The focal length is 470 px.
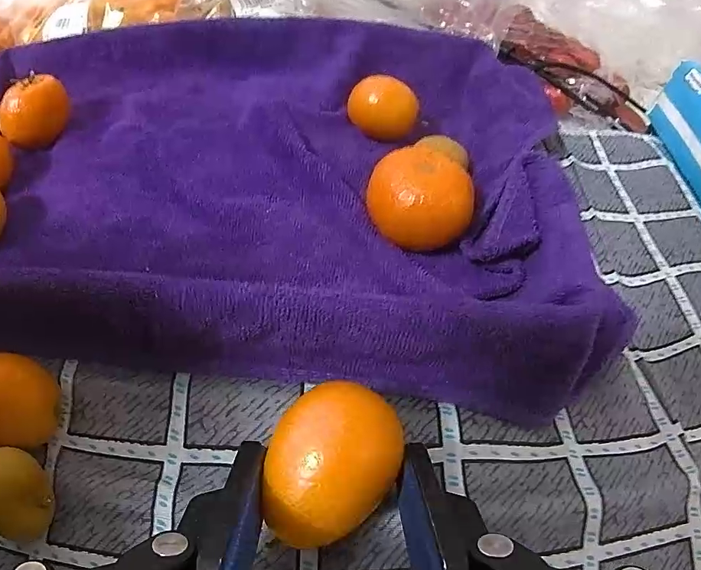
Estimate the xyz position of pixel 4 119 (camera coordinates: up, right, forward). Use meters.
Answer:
(0.094, -0.180, 0.190)

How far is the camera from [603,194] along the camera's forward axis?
0.221 metres

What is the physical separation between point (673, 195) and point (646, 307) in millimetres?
87

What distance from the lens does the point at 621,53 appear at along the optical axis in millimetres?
306

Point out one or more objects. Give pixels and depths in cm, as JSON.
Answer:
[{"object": "oval orange", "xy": [332, 451], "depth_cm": 9.9}, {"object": "purple towel", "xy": [210, 245], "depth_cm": 17.3}]

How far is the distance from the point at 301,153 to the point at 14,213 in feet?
0.454

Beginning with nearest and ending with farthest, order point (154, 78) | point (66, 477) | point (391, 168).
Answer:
1. point (66, 477)
2. point (391, 168)
3. point (154, 78)

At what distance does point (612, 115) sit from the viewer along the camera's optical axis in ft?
0.879

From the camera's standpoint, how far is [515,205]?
0.539 feet

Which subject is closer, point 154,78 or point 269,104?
point 269,104

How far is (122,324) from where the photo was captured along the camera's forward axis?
0.417ft

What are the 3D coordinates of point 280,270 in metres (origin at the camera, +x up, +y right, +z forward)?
(0.005, -0.025, 0.168)

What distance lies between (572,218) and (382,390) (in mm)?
91

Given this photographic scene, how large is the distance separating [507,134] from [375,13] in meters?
0.150

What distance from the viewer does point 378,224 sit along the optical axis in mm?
175

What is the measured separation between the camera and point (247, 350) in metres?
0.133

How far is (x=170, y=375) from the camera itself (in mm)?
143

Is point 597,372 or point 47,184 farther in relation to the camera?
point 47,184
